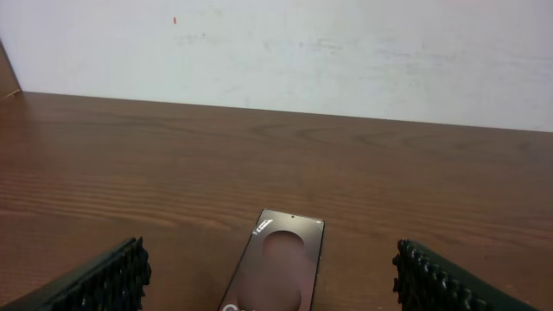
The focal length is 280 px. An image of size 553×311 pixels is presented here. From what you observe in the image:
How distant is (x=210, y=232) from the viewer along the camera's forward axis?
12.26 inches

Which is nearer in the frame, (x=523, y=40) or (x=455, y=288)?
(x=455, y=288)

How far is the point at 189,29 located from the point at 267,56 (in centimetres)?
15.5

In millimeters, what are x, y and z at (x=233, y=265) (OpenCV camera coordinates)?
(-45, 109, 279)

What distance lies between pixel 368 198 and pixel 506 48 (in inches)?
18.03

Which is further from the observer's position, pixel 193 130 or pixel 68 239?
pixel 193 130

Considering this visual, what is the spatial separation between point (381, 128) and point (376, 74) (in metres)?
0.111

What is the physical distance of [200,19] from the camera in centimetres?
52.1

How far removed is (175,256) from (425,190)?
346mm

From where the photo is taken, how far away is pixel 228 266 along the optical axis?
10.90 inches

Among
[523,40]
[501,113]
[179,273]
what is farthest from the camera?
[501,113]

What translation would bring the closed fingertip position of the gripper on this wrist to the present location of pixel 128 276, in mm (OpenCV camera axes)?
(-44, 2, -13)

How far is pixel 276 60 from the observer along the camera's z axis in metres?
0.559

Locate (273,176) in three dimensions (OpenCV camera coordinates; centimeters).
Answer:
(-0.8, 3.0, 40.8)

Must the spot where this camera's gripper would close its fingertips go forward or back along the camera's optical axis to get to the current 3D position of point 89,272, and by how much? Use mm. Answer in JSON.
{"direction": "back", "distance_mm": 25}

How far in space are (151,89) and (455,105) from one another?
658 millimetres

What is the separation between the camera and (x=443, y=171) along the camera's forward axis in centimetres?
45.6

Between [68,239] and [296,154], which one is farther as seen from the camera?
[296,154]

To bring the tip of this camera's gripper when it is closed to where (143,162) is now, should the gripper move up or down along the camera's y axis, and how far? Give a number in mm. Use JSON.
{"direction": "up", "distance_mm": 23}

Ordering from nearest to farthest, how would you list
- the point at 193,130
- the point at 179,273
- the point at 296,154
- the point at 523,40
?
1. the point at 179,273
2. the point at 296,154
3. the point at 193,130
4. the point at 523,40

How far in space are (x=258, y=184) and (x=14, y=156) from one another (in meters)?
0.357

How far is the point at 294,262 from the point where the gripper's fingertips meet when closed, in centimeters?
20.2

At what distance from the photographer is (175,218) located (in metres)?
0.325

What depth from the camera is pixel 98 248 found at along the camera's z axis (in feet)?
0.924

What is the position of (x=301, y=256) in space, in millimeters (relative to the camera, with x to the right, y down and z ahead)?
(24, 103, 289)

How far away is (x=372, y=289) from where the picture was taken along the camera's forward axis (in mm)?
267

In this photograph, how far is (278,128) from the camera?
0.539m
